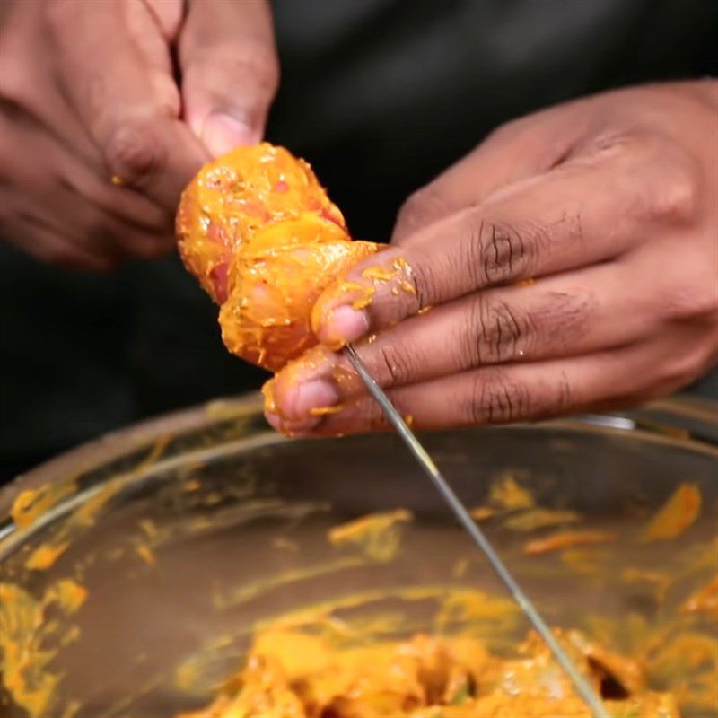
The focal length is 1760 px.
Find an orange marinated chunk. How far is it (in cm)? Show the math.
Position in the image: (265, 249)
Opposite edges: (245, 148), (284, 363)
Size in the image = √((284 − 245)² + (363 − 148)²) = 219 px
Actual size ≈ 5.0 cm
Distance = focal length × actual size / size in the image = 1760 × 5.0 / 219 = 40.2 cm
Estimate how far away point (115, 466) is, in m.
0.488
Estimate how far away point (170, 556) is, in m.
0.499
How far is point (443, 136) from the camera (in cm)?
55.9
